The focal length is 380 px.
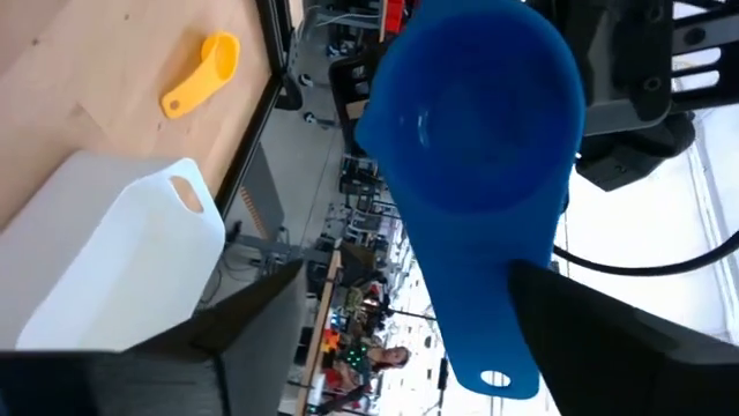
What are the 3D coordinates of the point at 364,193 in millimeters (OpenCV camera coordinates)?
(-86, -226, 4954)

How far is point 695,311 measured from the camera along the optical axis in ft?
8.039

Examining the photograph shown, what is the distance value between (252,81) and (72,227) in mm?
380

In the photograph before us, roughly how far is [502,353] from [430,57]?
9.4cm

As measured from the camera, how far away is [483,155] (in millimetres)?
109

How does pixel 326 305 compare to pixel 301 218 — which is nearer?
pixel 326 305

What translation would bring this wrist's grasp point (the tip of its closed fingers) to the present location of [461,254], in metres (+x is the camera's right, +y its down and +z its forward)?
(0.016, -0.006, 0.000)

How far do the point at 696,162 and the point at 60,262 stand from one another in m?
3.515

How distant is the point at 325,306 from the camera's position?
248.7 cm

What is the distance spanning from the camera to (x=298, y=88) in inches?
26.13

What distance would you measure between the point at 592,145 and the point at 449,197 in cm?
18.6

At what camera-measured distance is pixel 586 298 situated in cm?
7.8

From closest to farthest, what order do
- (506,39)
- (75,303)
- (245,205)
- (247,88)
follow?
(506,39) → (75,303) → (247,88) → (245,205)

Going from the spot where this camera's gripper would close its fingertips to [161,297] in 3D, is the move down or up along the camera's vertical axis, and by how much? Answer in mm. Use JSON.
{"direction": "down", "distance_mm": 59}

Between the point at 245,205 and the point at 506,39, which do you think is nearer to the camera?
the point at 506,39

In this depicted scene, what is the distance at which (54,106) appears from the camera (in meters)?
0.246

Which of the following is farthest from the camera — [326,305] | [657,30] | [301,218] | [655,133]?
[301,218]

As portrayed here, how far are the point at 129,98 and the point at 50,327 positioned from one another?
186mm

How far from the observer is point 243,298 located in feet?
0.258

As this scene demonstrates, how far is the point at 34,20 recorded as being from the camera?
0.222 meters

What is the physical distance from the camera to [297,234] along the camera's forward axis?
4.382 meters

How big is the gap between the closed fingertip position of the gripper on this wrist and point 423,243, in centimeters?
1.0

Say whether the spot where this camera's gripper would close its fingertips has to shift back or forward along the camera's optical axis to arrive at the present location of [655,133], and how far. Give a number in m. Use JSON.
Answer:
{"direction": "forward", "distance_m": 0.109}

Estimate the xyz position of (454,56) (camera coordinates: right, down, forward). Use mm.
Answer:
(24, -44, 106)

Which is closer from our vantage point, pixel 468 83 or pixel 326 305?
pixel 468 83

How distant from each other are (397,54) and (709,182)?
333.8 centimetres

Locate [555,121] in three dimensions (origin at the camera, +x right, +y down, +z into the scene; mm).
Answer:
(48, -23, 96)
